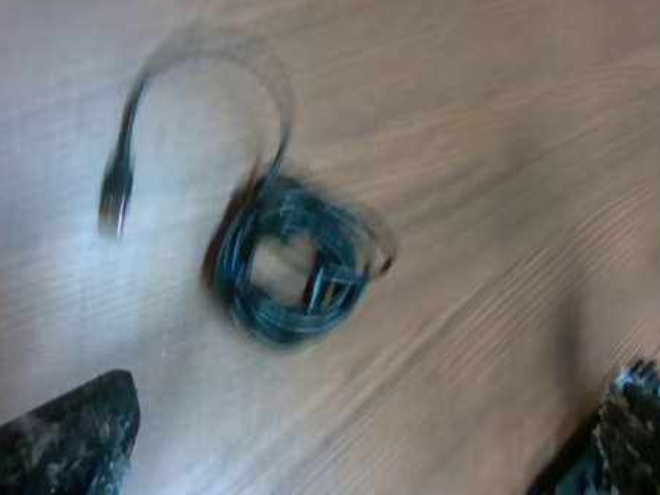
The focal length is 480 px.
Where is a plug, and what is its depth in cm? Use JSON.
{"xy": [117, 183], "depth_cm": 27.8}
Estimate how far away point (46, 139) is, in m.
0.261
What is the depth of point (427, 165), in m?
0.422
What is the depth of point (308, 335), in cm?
34.0
